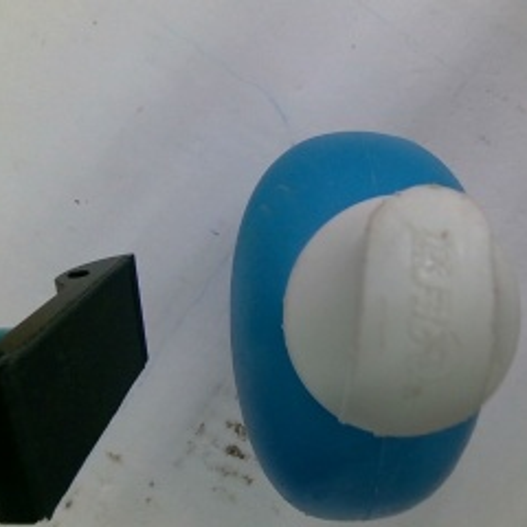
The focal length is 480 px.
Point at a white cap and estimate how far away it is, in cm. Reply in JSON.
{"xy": [400, 304], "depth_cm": 5.5}
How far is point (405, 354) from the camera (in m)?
0.06
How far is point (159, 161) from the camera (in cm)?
24.7
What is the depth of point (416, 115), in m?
0.26
